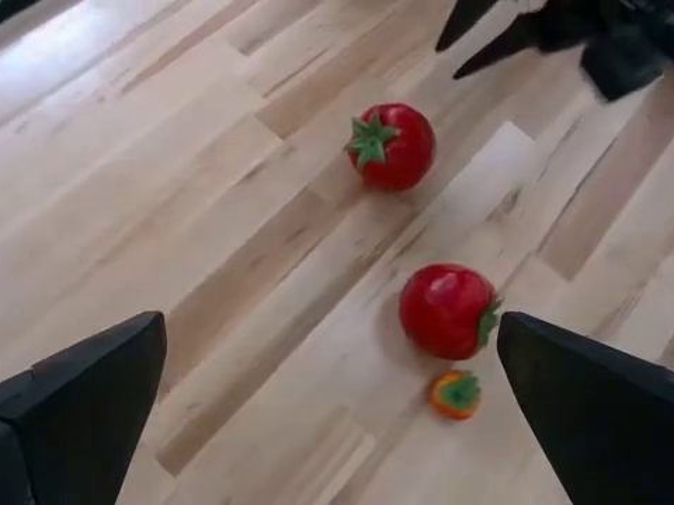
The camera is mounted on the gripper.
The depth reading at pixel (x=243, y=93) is 420 mm.
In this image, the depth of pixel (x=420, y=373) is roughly 357 mm.
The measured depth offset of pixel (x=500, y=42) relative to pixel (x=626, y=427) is 239 mm.
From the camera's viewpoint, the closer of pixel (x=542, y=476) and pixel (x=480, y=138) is pixel (x=542, y=476).
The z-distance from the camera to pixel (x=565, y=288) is 406 mm.
